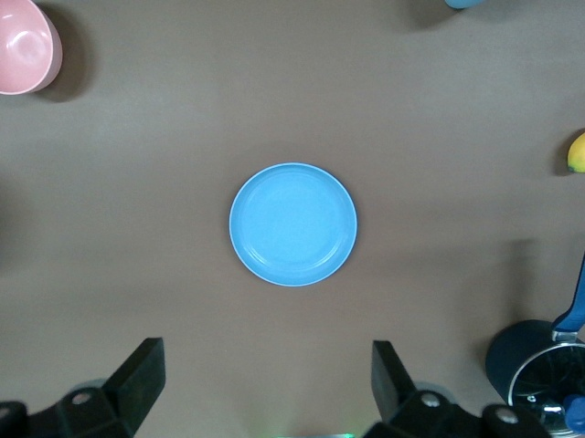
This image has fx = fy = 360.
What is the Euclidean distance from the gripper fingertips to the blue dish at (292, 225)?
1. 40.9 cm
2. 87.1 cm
1. 40.9 cm

